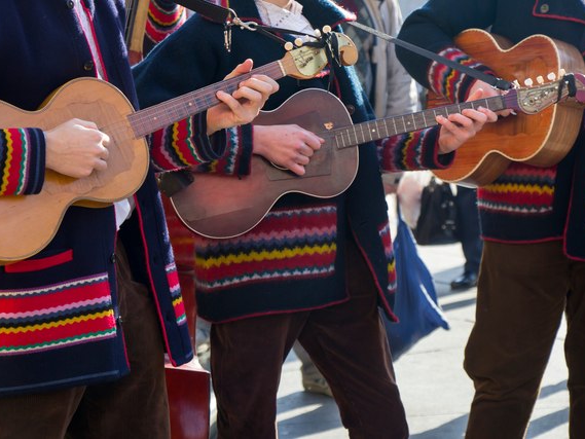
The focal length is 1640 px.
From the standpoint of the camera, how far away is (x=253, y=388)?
4517 millimetres

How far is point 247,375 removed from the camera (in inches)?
178

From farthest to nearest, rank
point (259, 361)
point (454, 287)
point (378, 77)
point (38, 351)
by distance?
1. point (454, 287)
2. point (378, 77)
3. point (259, 361)
4. point (38, 351)

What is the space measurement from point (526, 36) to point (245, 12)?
90cm

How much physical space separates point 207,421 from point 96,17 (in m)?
1.63

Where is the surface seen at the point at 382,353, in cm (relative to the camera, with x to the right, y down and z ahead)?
(26, 39, 477)

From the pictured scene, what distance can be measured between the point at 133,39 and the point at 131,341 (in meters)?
2.16

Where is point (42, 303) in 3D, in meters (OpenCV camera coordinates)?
(-0.51, 0.17, 3.34)

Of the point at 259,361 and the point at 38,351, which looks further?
the point at 259,361

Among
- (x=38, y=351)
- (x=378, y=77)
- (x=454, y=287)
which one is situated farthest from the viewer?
(x=454, y=287)

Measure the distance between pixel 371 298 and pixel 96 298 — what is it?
56.8 inches

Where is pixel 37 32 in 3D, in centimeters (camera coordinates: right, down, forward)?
(-52, -38, 334)

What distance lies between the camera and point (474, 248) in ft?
36.1

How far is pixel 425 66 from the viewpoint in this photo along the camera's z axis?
514 cm

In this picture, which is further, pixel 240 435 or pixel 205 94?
pixel 240 435

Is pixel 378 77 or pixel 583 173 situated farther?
pixel 378 77

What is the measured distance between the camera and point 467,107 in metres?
4.48

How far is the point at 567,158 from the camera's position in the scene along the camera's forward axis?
15.6 ft

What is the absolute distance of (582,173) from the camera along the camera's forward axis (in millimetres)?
4674

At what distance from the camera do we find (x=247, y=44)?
175 inches

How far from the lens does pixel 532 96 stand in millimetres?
4431

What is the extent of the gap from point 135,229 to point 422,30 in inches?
63.1

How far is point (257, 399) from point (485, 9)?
4.66 ft
